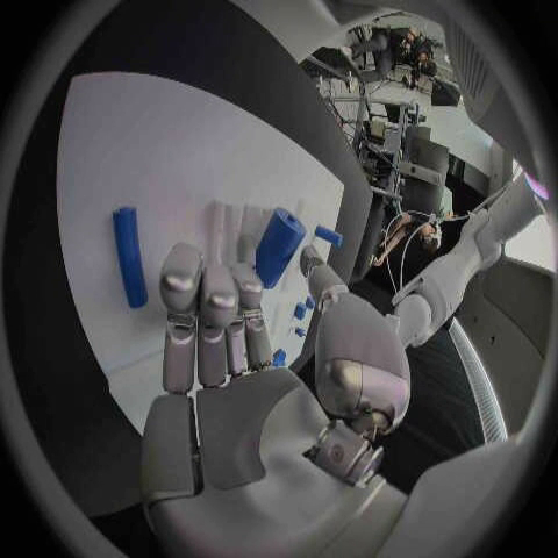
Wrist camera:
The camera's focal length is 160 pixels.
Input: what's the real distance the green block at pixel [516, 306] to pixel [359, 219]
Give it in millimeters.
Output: No green block in this image.
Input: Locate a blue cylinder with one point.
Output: [279, 243]
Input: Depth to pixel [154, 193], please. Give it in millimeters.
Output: 75
